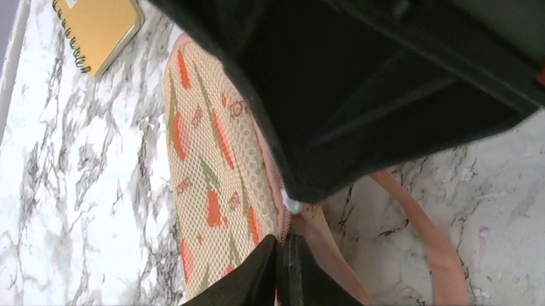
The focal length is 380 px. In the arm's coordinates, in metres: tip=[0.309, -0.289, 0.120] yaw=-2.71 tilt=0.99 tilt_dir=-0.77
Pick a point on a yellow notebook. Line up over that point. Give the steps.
Yellow notebook: at (94, 5)
Where the gripper would land: (365, 226)
Offset right in the picture ≈ -0.256 m
Offset up in the picture ≈ 0.198 m
Picture right, in the arm's axes = (cos(yaw), sin(yaw)) = (cos(-2.71), sin(-2.71)) = (-0.908, -0.418)
Picture up, in the arm's axes = (-sin(yaw), cos(yaw)) = (0.418, -0.908)
Move = offset right × picture right + offset up × picture up = -0.256 × (-0.908, -0.418) + 0.198 × (0.418, -0.908) = (0.315, -0.073) m
Target = tip + move = (0.309, -0.289) + (0.315, -0.073) = (0.624, -0.362) m
Distance to move = √(0.315² + (-0.073)²) = 0.323 m
Lined up already (within 0.02 m)? 0.323 ≥ 0.02, so no
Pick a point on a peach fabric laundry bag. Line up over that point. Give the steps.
Peach fabric laundry bag: at (226, 181)
Where the gripper would land: (365, 226)
Offset right in the picture ≈ -0.052 m
Offset up in the picture ≈ 0.026 m
Picture right, in the arm's axes = (cos(yaw), sin(yaw)) = (cos(-2.71), sin(-2.71)) = (-0.908, -0.418)
Picture up, in the arm's axes = (-sin(yaw), cos(yaw)) = (0.418, -0.908)
Move = offset right × picture right + offset up × picture up = -0.052 × (-0.908, -0.418) + 0.026 × (0.418, -0.908) = (0.058, -0.002) m
Target = tip + move = (0.309, -0.289) + (0.058, -0.002) = (0.367, -0.291) m
Distance to move = √(0.058² + (-0.002)²) = 0.058 m
Lined up already (within 0.02 m)? 0.058 ≥ 0.02, so no
